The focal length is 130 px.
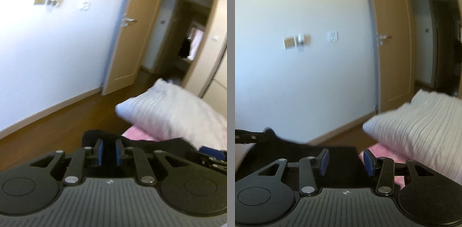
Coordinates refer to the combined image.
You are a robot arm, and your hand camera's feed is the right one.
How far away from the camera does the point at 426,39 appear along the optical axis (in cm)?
209.2

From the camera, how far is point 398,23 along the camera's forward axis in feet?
4.740

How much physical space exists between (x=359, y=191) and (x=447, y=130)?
1.454ft

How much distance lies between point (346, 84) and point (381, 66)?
0.528 m

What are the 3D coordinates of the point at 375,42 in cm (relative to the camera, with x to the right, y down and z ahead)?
(33.6, -87.7, 144.5)

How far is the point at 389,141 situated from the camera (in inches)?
17.11

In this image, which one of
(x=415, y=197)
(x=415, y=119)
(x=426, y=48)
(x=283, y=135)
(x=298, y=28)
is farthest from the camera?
(x=426, y=48)

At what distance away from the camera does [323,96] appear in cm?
131.3

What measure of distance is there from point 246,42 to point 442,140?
1324 millimetres

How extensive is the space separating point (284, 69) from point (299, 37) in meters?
0.313

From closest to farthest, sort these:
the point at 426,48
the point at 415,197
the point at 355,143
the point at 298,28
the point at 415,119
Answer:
the point at 415,197 → the point at 415,119 → the point at 298,28 → the point at 355,143 → the point at 426,48

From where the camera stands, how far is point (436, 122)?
0.401 metres

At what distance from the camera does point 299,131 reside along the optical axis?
1274mm

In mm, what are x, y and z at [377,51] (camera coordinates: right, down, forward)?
(351, -750, 1440)

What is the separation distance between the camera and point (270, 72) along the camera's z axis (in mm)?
919

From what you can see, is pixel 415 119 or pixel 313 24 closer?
pixel 415 119

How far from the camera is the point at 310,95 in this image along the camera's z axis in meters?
1.220

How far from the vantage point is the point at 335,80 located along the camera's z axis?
1324 millimetres

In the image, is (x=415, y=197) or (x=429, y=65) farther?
(x=429, y=65)

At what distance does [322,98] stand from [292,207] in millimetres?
1307

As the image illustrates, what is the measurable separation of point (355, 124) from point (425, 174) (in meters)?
1.636

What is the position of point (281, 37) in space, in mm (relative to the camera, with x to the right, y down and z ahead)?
(-545, -652, 862)

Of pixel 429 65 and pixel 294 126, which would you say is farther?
pixel 429 65
